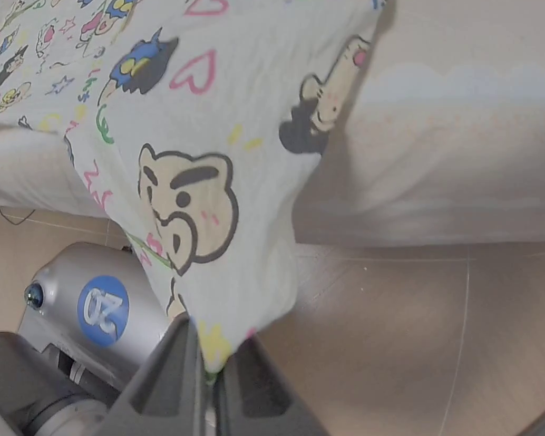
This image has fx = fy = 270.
The offset in depth of the spot at pixel [70, 290] relative to the spot at pixel [357, 32] is 0.235 m.
As for the spot at pixel [39, 176] and the spot at pixel [350, 158], the farther away is the spot at pixel [39, 176].
Comparing the spot at pixel [45, 342] and the spot at pixel [414, 320], the smaller distance from the camera belongs to the spot at pixel [45, 342].
The camera sees the spot at pixel [48, 291] at a depth of 0.335 m.
In the real scene, the spot at pixel [350, 158] and the spot at pixel [39, 176] are separated by 0.260 m, point to point.
Measured point to point, the spot at pixel [357, 32] and the spot at pixel [48, 291] are 0.490 m apart.
The 3D distance between the spot at pixel [414, 320] and the spot at pixel [45, 342] comes to 0.625 m.
